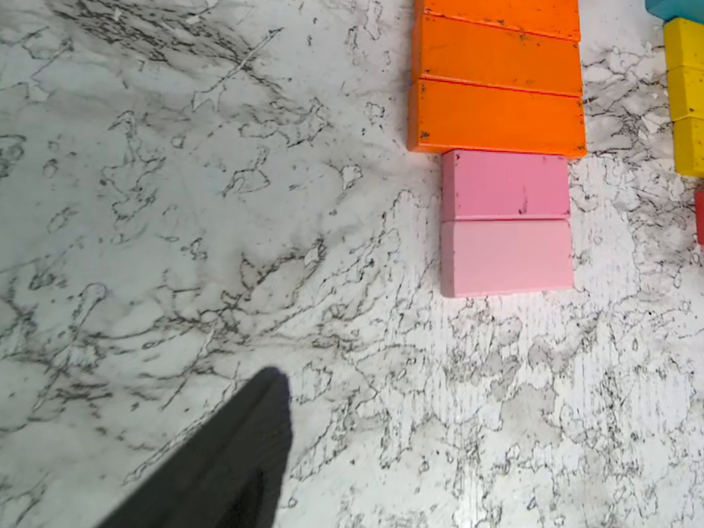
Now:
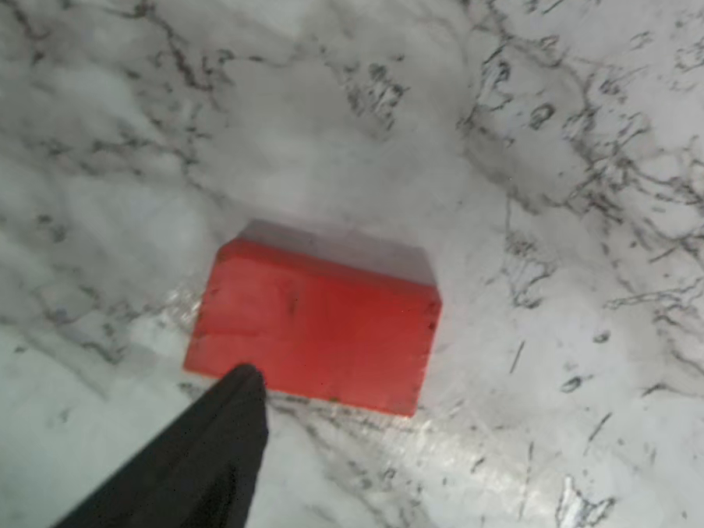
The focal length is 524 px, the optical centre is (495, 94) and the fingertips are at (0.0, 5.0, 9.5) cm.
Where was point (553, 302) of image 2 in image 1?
[55, 522]
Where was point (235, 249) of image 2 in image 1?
out of view
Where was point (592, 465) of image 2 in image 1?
out of view
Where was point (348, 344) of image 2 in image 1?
out of view
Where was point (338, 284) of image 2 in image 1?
out of view
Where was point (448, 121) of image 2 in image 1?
out of view
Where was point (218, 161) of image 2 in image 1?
out of view
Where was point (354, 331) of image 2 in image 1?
out of view
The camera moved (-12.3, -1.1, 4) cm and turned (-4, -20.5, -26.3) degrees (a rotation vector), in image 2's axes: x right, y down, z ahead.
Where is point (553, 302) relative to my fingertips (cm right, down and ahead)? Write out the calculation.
Match in image 1: (55, 522)
Lens distortion: small
With the camera's turn undone = (55, 522) rotated by (4, 20.5, 26.3) degrees = (221, 241)
Shift in x = 221 − 553 = -332 px
Pixels from centre = 221 − 495 = -274 px
Depth = (focal length × move right − pixels from centre × move ahead) ÷ shift = (524 × (-12.3) − (-274) × 4) ÷ (-332) = (-6445.2 − (-1096)) ÷ (-332) = -5349.2 ÷ (-332) = 16.1 cm
Right of the camera ≈ 1.8 cm
Down from the camera ≈ 6.0 cm
Offset = (right, down, depth) − fingertips = (1.8, 6.0, 16.1) − (0.0, 5.0, 9.5) = (1.8, 1.0, 6.6) cm
Between the fingers? no
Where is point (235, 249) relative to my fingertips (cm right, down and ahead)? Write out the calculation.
Match in image 1: out of view, so can't triangulate
Depth ≈ 13.7 cm
Right of the camera ≈ -6.8 cm
Down from the camera ≈ 3.8 cm
Offset = (right, down, depth) − fingertips = (-6.8, 3.8, 13.7) − (0.0, 5.0, 9.5) = (-6.8, -1.2, 4.2) cm
Between the fingers? no
